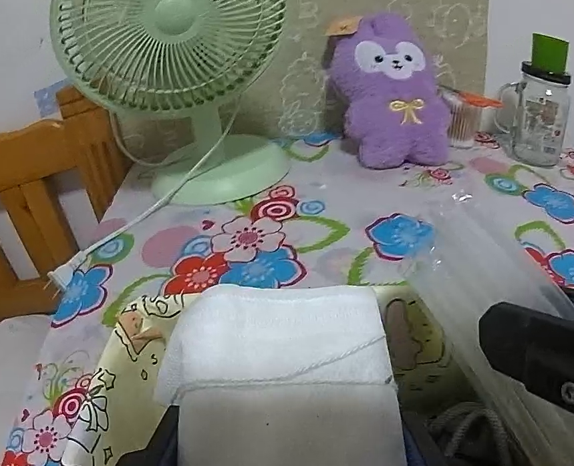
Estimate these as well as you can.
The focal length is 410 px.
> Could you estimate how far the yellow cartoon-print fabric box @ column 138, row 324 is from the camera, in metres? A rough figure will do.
0.17 metres.
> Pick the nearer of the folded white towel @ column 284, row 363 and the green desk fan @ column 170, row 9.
The folded white towel.
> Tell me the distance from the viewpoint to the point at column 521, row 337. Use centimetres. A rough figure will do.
9 centimetres.
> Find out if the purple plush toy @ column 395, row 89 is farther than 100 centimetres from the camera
No.
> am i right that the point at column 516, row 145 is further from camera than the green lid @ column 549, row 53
Yes.
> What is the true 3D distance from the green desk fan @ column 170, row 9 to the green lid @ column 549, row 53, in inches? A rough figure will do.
18 inches.
